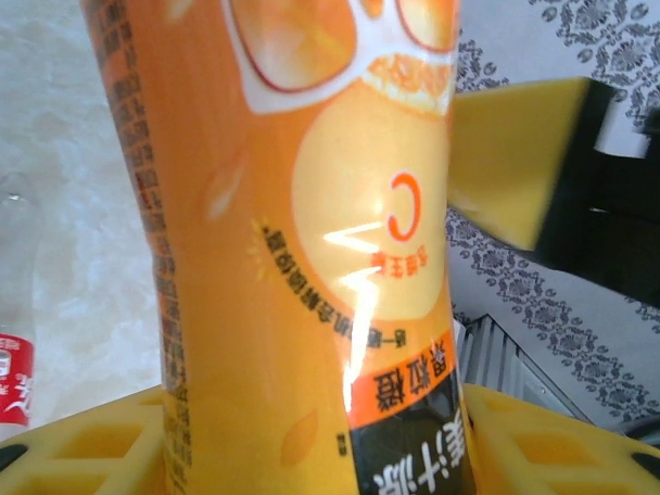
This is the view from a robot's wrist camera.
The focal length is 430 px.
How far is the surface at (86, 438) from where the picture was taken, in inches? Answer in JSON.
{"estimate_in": 2.8}
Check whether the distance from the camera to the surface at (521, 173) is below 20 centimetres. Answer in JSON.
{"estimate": true}
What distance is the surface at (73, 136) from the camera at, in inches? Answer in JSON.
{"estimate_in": 14.9}
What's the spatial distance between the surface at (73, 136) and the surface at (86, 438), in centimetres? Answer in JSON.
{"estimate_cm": 38.7}
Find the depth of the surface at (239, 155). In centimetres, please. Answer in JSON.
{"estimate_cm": 4.9}
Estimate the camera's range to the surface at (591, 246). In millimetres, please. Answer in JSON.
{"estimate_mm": 147}
